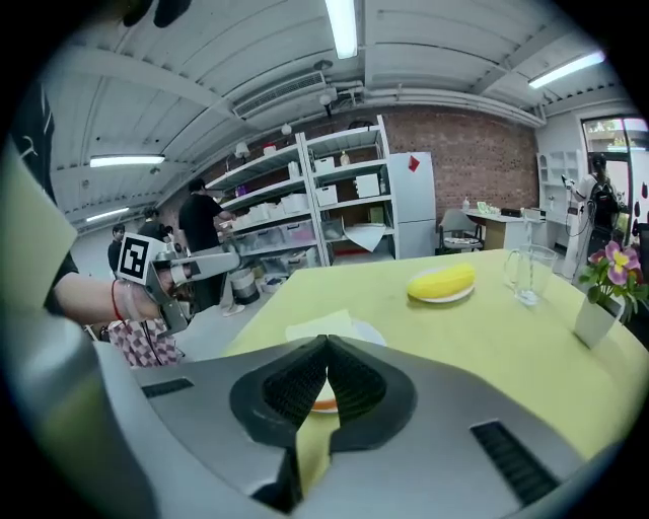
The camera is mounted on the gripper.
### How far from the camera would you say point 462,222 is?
~1.52m

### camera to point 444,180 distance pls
~1.95m

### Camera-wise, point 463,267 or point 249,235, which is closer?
Point 463,267

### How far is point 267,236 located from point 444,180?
~2.95m

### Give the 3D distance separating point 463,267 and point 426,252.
~1.96m

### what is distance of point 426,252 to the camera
~1.89m

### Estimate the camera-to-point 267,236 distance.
~2.17m

